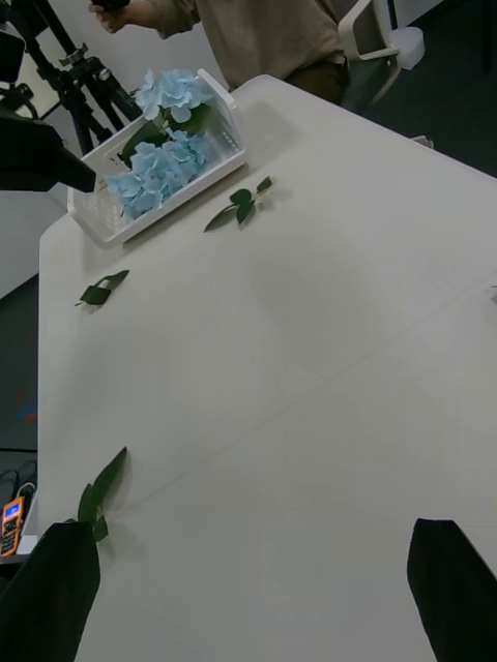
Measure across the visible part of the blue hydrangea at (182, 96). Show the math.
True size ≈ 13.9 cm
Opposite edges: (137, 92), (209, 99)
Apparent size = √((209 − 137)² + (99 − 92)²) = 72 px
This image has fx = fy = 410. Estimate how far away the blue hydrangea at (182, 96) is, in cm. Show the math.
Distance = focal length × true size ÷ apparent size = 410 × 13.9 ÷ 72 = 79.2 cm
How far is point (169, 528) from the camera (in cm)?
43.2
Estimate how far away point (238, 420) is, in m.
0.470
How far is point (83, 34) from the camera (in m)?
2.030
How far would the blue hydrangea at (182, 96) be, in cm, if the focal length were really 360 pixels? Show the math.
Distance = focal length × true size ÷ apparent size = 360 × 13.9 ÷ 72 = 69.5 cm
